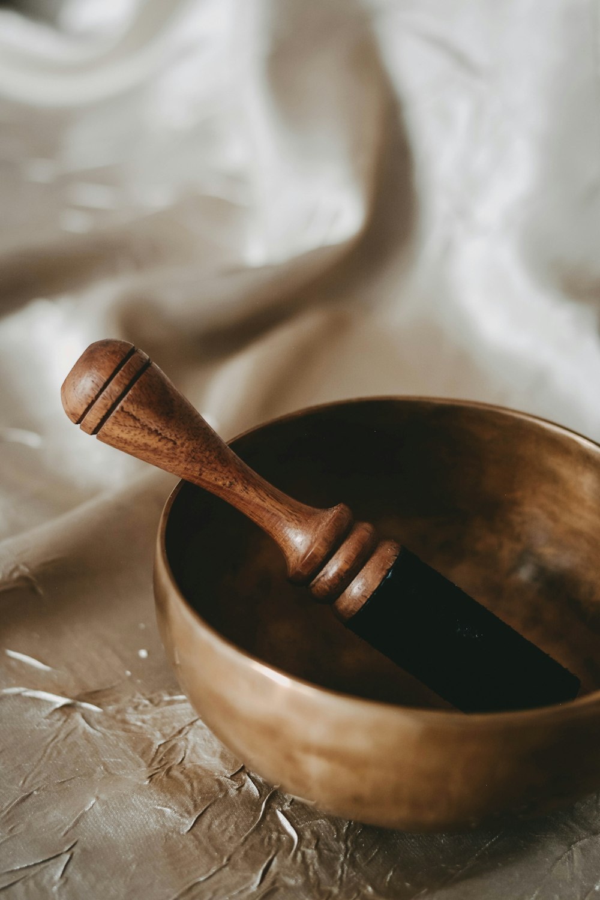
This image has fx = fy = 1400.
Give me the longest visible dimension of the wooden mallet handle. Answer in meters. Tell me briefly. Around 0.103 m, longest side.
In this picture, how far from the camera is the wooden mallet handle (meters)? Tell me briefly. Roughly 0.387 m from the viewpoint.
